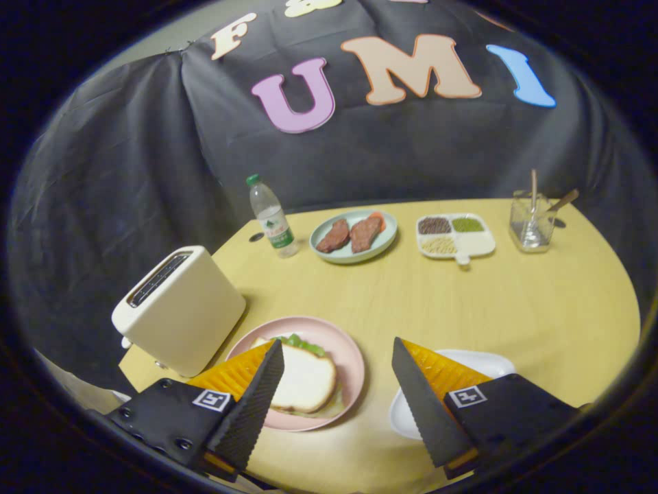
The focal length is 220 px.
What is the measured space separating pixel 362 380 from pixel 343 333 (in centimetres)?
8.5

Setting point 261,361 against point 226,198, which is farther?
point 226,198

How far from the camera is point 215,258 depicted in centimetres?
66.9

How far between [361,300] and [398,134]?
51.1cm

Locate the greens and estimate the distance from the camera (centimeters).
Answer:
(300, 343), 29.7 centimeters

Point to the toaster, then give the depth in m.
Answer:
(178, 309), 0.271 m

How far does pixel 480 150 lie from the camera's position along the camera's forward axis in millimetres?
459

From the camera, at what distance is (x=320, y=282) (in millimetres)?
435

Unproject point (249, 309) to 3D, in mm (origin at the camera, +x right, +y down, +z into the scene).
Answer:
(-161, 141, 416)

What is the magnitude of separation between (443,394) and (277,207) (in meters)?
0.490

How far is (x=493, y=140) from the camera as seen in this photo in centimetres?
41.8

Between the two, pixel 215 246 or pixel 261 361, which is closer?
pixel 261 361

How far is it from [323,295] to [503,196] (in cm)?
62.0

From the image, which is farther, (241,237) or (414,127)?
(241,237)

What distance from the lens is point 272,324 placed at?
1.073 feet

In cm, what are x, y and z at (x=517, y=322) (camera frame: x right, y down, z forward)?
(27.9, 12.6, 22.7)

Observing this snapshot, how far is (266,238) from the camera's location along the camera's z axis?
67.8 cm

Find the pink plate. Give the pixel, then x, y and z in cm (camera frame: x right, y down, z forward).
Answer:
[346,357], at (2.1, 16.7, 26.4)

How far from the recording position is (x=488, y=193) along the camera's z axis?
0.535 m

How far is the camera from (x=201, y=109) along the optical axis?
2.022ft
